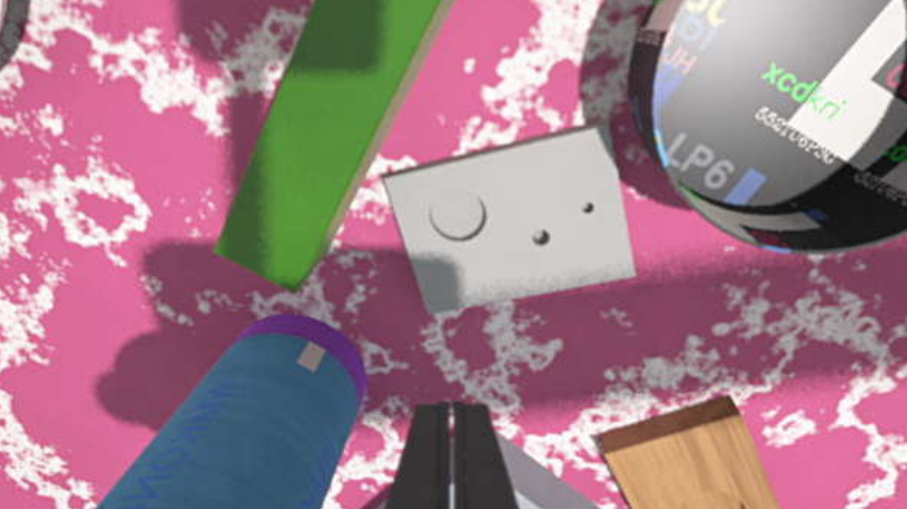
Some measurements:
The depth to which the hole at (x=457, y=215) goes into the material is 0.4 centimeters.
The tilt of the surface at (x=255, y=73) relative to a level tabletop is 0 deg.
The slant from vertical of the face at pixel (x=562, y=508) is 0 deg.
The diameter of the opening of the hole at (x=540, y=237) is 0.6 centimeters.
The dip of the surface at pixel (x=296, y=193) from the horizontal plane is 0 deg.
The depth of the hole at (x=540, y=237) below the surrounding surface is 0.6 centimeters.
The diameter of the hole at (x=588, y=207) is 0.4 centimeters.
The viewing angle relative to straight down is 26 deg.
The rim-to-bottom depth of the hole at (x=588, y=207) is 0.4 centimeters.
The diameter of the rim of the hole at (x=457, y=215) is 2.1 centimeters.
